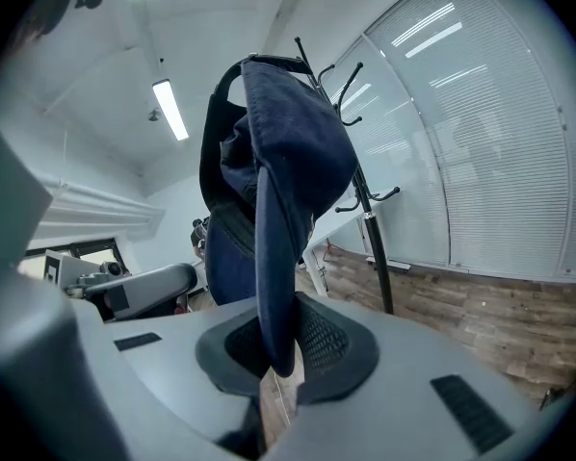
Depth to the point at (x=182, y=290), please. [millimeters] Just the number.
104
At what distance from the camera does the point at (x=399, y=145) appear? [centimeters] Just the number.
92.3
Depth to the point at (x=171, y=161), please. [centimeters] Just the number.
240.9
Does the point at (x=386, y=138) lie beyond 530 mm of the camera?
yes
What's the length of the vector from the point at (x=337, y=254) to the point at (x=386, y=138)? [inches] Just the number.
70.3
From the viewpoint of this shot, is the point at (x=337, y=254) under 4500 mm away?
yes
